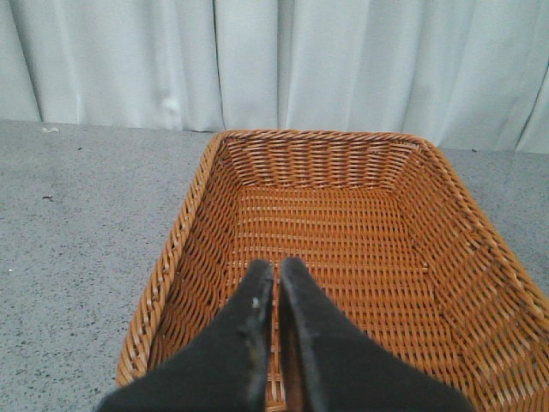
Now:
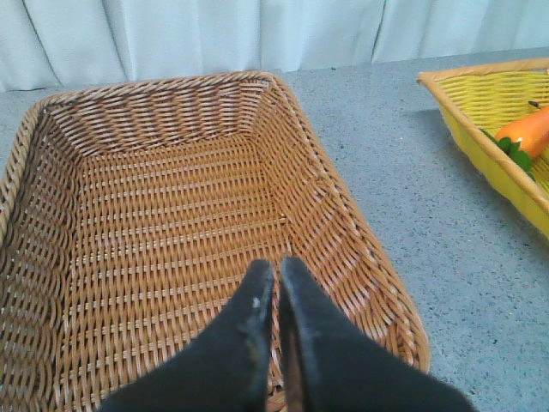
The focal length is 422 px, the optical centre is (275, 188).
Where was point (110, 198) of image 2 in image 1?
[263, 220]
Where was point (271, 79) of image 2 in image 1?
[422, 142]
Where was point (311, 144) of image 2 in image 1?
[465, 200]
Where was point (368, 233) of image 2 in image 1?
[531, 285]
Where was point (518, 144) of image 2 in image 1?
out of view
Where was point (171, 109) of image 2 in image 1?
[323, 157]
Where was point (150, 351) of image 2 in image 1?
hidden
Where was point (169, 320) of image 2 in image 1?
hidden
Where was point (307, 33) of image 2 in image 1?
[453, 114]
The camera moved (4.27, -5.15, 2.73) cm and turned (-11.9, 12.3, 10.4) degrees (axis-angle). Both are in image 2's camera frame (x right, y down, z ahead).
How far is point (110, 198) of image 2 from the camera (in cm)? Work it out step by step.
Match in image 1: (263, 220)
Lens distortion: small
Corrected for the turn = (263, 220) rotated by (11.9, -12.3, -10.4) degrees = (168, 142)
Parallax in x = 168 - 110 = 58 px
Pixels from centre = 168 - 275 = -107 px
Depth = (focal length * move right - pixels from centre * move ahead) / parallax = (422 * 4.27 - (-107) * 2.73) / 58 = (1801.94 - (-292.11)) / 58 = 2094.05 / 58 = 36.1 cm
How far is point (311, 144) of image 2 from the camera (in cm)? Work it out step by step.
Match in image 1: (465, 200)
Lens distortion: small
Corrected for the turn = (465, 200) rotated by (11.9, -12.3, -10.4) degrees = (359, 89)
Parallax in y = 89 - 144 = -55 px
Pixels from centre = 89 - 188 = -99 px
Depth = (focal length * move down - pixels from centre * move ahead) / parallax = (422 * (-5.15) - (-99) * 2.73) / (-55) = (-2173.3 - (-270.27)) / (-55) = -1903.03 / (-55) = 34.6 cm
